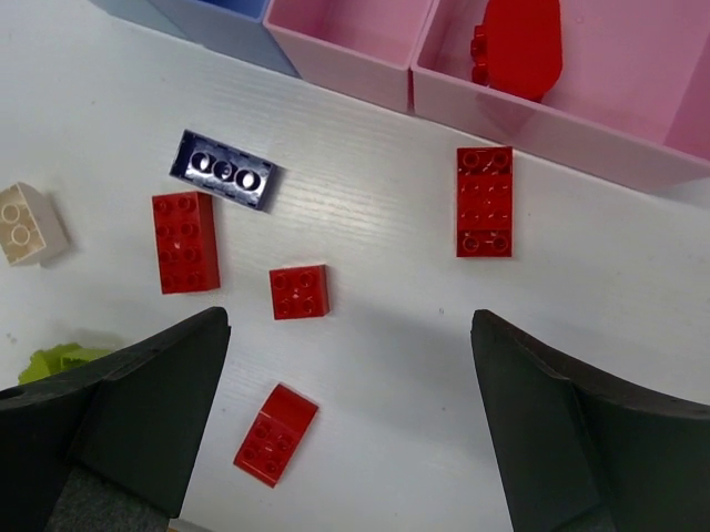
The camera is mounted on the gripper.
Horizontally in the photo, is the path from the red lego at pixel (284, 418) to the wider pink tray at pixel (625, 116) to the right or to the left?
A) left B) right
B
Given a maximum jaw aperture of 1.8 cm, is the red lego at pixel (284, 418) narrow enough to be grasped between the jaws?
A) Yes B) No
B
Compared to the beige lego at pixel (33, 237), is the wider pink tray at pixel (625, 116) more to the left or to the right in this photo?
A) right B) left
A
